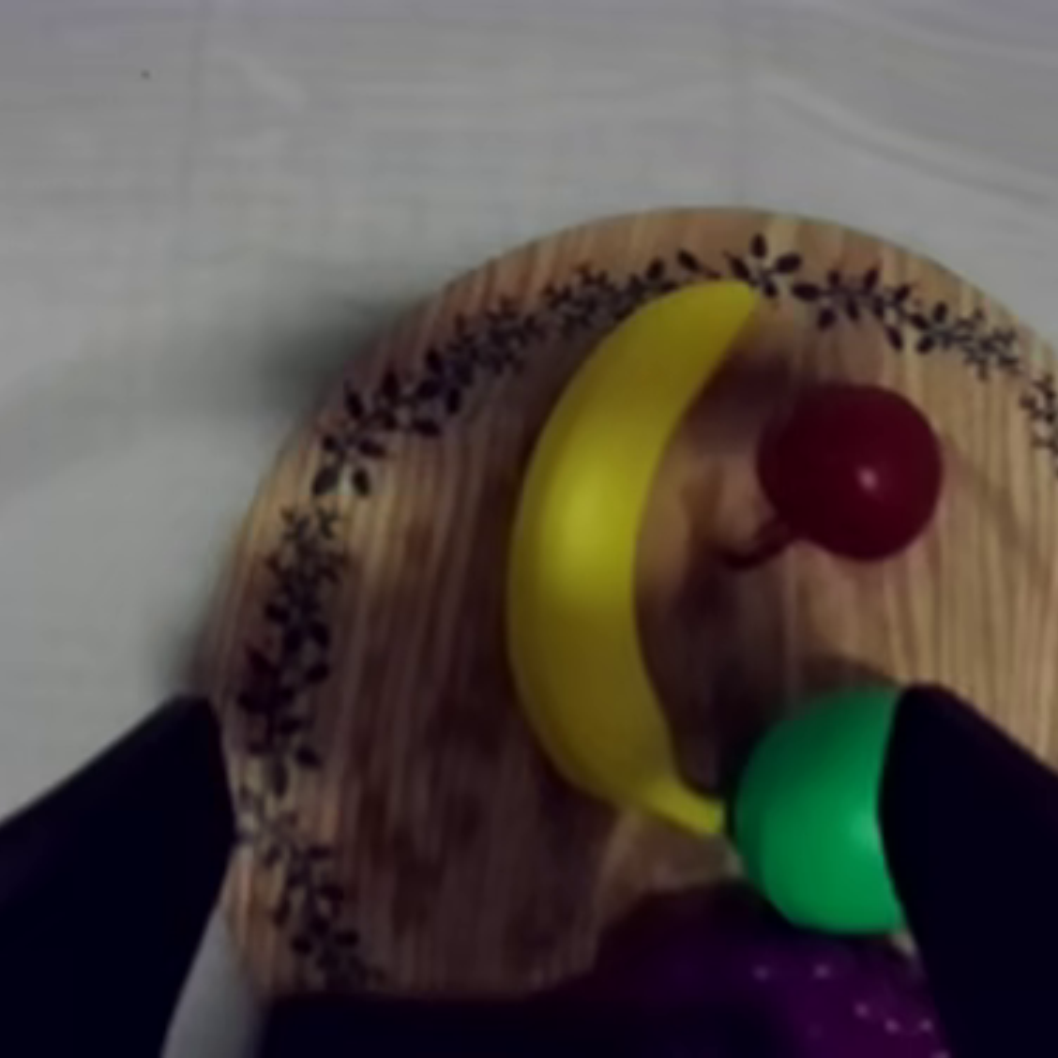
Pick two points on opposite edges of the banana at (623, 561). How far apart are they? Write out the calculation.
Actual size ≈ 12.6 cm
Edges: (608, 796), (640, 311)
Size in the image = √((640 - 608)² + (796 - 311)²) = 486 px
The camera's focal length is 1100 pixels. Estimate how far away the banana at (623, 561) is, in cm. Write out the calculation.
Distance = focal length · actual size / size in the image = 1100 · 12.6 / 486 = 28.5 cm
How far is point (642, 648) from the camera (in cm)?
29.6
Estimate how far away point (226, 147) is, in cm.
28.7
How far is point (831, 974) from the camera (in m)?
0.25
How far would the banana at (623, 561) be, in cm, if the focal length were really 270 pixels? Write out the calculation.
Distance = focal length · actual size / size in the image = 270 · 12.6 / 486 = 7.0 cm
